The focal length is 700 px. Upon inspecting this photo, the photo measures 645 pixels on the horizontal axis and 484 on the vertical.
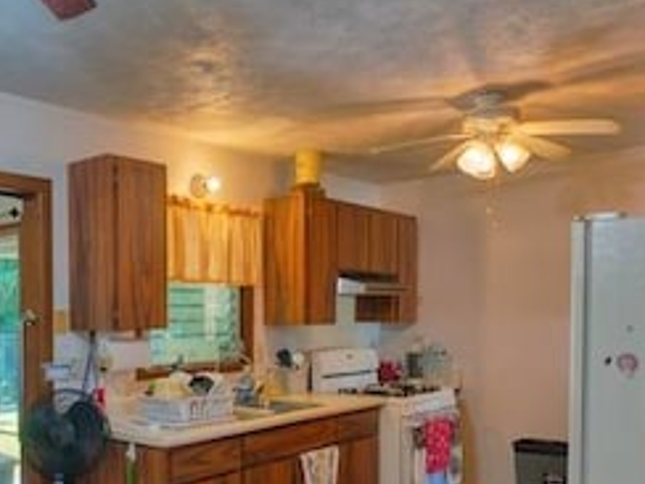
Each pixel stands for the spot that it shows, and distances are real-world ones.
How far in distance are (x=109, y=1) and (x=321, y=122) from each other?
1766 mm

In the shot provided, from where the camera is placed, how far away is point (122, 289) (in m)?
3.10

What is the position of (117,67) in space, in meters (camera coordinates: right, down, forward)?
(-0.84, -0.70, 2.76)

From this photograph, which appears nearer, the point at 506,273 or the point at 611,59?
the point at 611,59

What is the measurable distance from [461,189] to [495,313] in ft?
3.06

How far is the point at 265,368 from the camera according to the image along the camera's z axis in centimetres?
441

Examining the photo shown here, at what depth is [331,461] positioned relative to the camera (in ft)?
12.6

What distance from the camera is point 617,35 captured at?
9.66ft

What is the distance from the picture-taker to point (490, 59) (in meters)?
3.07

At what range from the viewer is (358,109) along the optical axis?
11.9 ft

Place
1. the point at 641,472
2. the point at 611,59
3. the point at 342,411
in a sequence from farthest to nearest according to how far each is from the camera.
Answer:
the point at 342,411, the point at 611,59, the point at 641,472

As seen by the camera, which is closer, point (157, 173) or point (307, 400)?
point (157, 173)

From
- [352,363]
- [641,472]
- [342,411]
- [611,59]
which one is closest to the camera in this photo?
[641,472]

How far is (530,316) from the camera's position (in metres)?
5.24

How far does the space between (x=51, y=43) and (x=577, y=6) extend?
1774 millimetres

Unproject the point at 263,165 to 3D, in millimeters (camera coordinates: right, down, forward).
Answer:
(-424, -473, 4534)

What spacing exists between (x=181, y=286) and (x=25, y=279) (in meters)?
1.11

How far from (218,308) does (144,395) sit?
1009mm

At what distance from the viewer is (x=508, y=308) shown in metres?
5.31

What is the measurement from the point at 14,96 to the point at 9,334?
1.47m

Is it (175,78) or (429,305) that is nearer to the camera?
(175,78)

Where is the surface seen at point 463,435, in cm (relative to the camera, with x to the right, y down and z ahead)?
(95, 142, 533)

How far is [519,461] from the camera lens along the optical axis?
4866 millimetres
